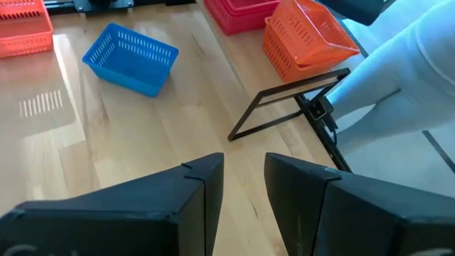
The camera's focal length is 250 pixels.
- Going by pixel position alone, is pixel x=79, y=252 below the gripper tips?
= yes
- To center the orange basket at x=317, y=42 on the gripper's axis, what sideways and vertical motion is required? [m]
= 0.125 right, 0.045 up
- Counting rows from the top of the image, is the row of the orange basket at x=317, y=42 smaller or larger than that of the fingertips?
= smaller
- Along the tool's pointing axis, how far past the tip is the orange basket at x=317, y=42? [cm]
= 27.4
